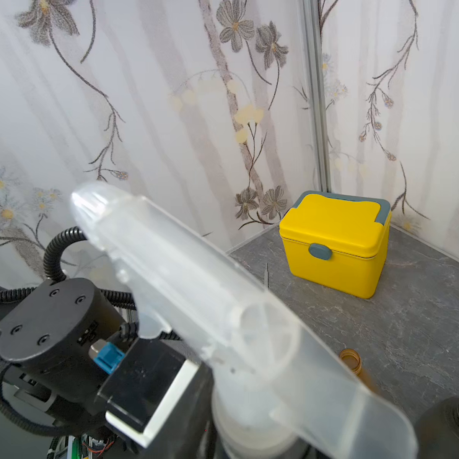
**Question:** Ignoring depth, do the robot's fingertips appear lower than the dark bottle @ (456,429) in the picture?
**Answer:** no

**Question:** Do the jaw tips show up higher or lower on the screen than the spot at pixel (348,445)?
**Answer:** higher

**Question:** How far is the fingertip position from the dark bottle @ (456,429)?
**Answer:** 57 mm

